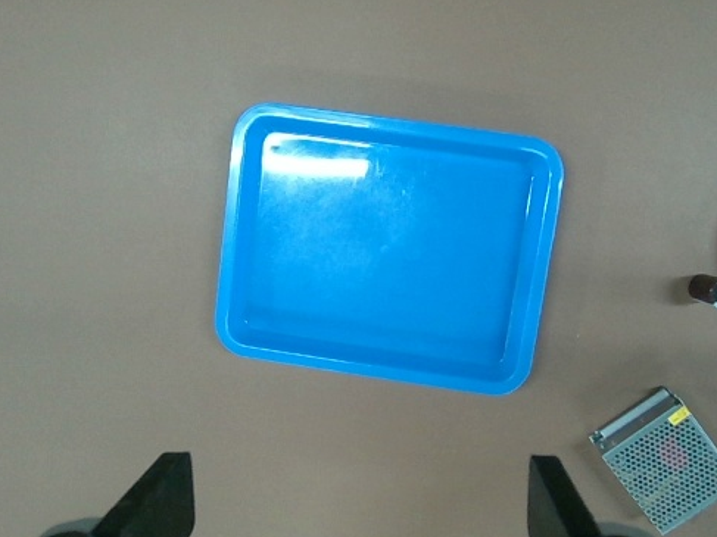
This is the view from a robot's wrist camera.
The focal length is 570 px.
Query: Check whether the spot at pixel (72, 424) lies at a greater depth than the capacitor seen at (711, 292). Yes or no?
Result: Yes
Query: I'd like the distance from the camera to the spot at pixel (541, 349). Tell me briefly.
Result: That's 60.1 centimeters.
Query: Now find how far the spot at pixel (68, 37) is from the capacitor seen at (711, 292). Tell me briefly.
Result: I'd say 70.7 centimeters.
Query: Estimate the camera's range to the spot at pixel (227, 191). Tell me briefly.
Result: Depth: 59.7 centimeters.
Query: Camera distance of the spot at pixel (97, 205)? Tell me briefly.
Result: Maybe 64.0 centimeters.
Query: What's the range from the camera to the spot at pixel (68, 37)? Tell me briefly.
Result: 62.1 centimeters from the camera.
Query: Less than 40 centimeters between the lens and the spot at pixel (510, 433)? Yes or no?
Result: No
